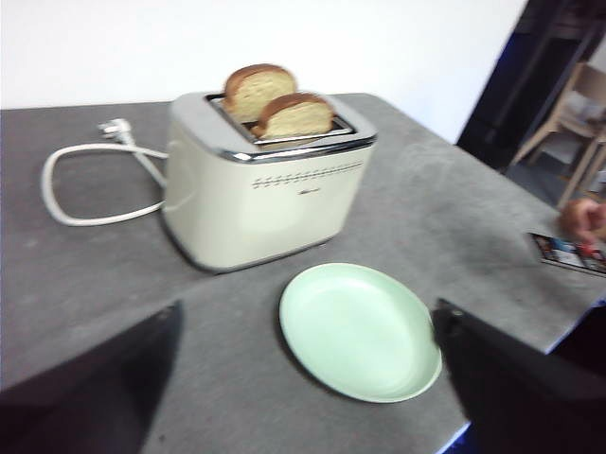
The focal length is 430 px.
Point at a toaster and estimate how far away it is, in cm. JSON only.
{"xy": [251, 200], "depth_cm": 47.2}
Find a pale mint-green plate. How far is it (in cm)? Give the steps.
Location: (356, 326)
Edge pixels: (283, 293), (438, 371)
Apparent span = √((438 - 283)² + (371 - 293)²) = 174 px
True span ≈ 20.3 cm
Depth = focal length · true span / apparent span = 430 · 20.3 / 174 = 50.2 cm
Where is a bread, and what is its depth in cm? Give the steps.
Location: (258, 84)
Edge pixels: (226, 110), (282, 68)
Apparent span = √((282 - 226)² + (110 - 68)²) = 70 px
True span ≈ 8.8 cm
Depth = focal length · true span / apparent span = 430 · 8.8 / 70 = 54.1 cm
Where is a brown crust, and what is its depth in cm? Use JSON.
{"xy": [291, 99], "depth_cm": 45.9}
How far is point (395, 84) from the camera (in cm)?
132.2
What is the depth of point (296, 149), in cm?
47.0
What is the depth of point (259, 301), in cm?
53.0
